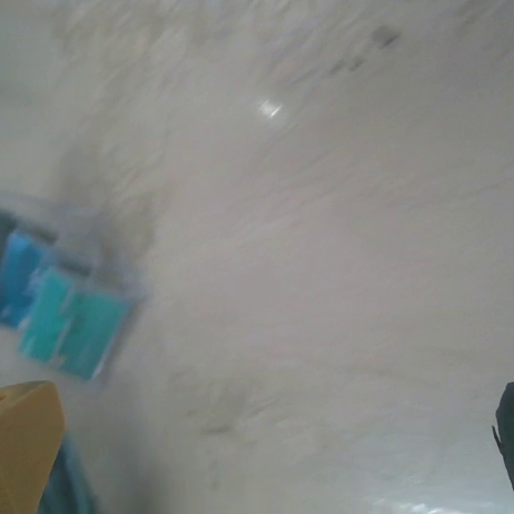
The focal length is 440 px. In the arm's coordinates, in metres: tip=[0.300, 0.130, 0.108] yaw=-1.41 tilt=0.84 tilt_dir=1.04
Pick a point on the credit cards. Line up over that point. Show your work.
Credit cards: at (47, 303)
Where the gripper would land: (448, 338)
Offset right in the picture ≈ -0.255 m
Offset up in the picture ≈ 0.000 m
Picture right, in the arm's axes = (cos(yaw), sin(yaw)) = (cos(-1.41), sin(-1.41)) = (0.160, -0.987)
Picture up, in the arm's axes = (-sin(yaw), cos(yaw)) = (0.987, 0.160)
Move = offset right × picture right + offset up × picture up = -0.255 × (0.160, -0.987) + 0.000 × (0.987, 0.160) = (-0.041, 0.252) m
New position = tip + move = (0.300, 0.130) + (-0.041, 0.252) = (0.259, 0.382) m
Length of the move = √((-0.041)² + 0.252²) = 0.255 m
Lined up before moving (within 0.02 m)? 0.255 ≥ 0.02, so no
